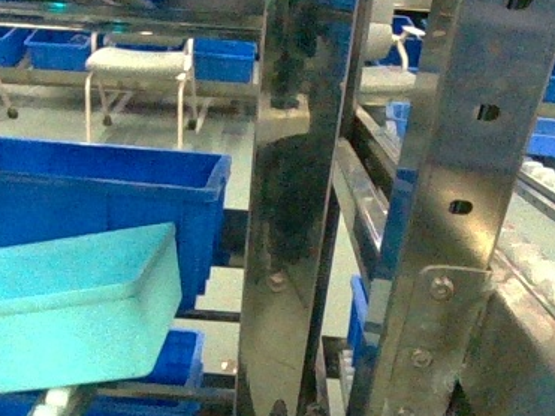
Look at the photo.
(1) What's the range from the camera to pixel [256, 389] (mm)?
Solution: Roughly 351 millimetres.
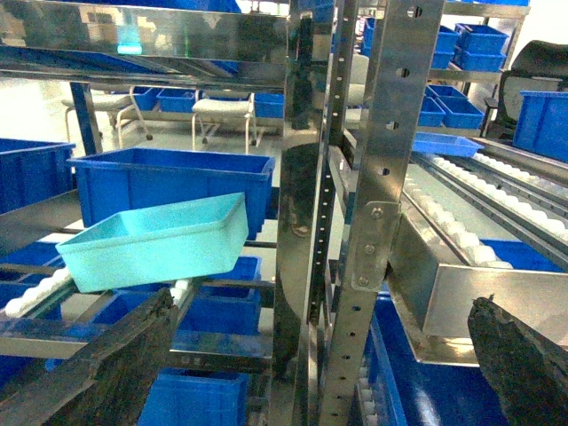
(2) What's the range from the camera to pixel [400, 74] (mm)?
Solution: Roughly 334 millimetres.
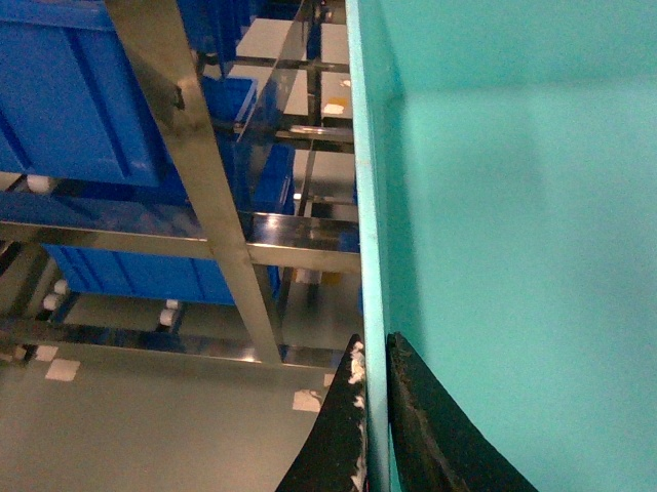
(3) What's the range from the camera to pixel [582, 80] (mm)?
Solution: Roughly 213 millimetres.
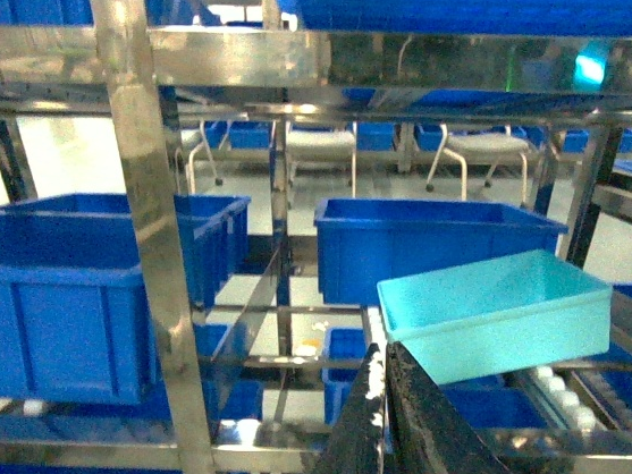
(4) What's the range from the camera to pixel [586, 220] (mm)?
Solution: Roughly 1076 millimetres.
